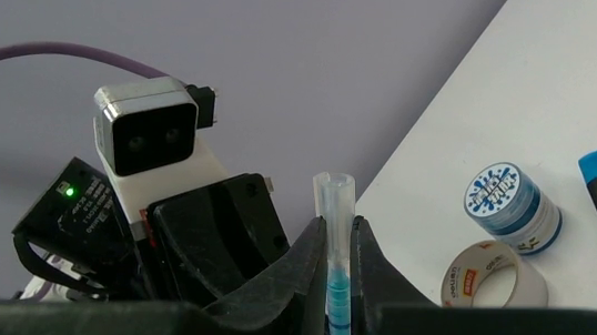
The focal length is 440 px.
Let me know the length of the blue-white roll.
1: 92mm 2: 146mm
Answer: 1
